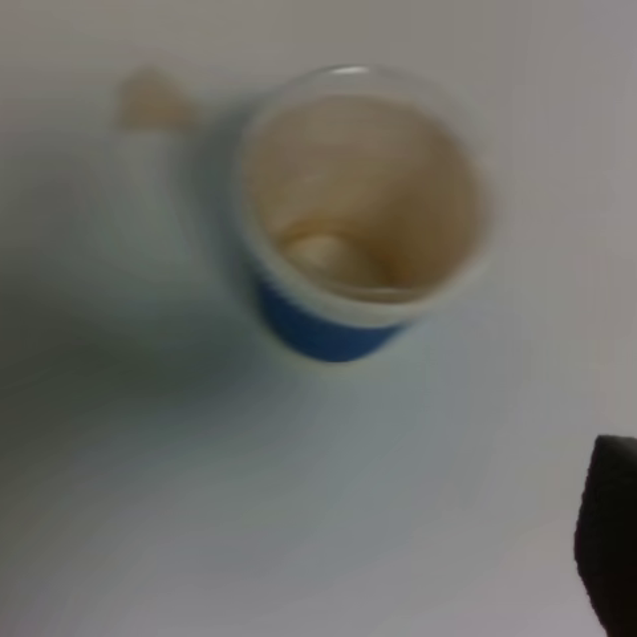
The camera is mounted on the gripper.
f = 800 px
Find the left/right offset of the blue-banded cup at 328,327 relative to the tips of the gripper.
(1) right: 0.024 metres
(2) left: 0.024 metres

1

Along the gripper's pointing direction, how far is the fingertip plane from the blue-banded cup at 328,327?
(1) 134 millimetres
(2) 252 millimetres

1

